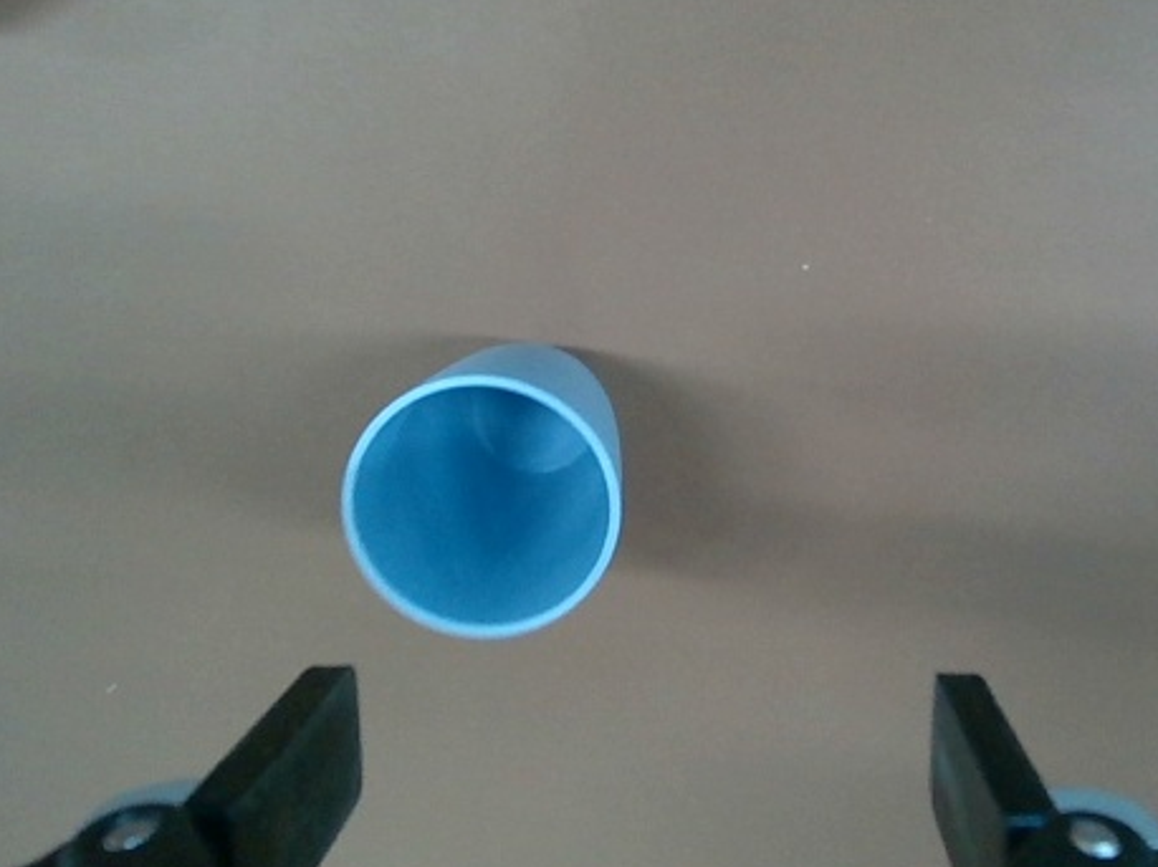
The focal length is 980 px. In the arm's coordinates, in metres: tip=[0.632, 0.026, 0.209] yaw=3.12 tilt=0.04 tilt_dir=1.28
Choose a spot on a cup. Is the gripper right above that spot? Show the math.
Cup: pixel (486, 476)
Where the gripper would land: (692, 405)
Error right in the picture ≈ -0.079 m
Error up in the picture ≈ -0.023 m
Picture right, in the arm's axes = (cos(yaw), sin(yaw)) = (cos(3.12), sin(3.12)) = (-1.000, 0.022)
Picture up, in the arm's axes = (-sin(yaw), cos(yaw)) = (-0.022, -1.000)
Move = error right * picture right + error up * picture up = -0.079 * (-1.000, 0.022) + (-0.023) * (-0.022, -1.000) = (0.080, 0.021) m
New position = tip + move = (0.632, 0.026) + (0.080, 0.021) = (0.712, 0.047) m
Length of the move = sqrt(0.080^2 + 0.021^2) = 0.083 m
Lined up (within 0.02 m)? 0.083 >= 0.02, so no
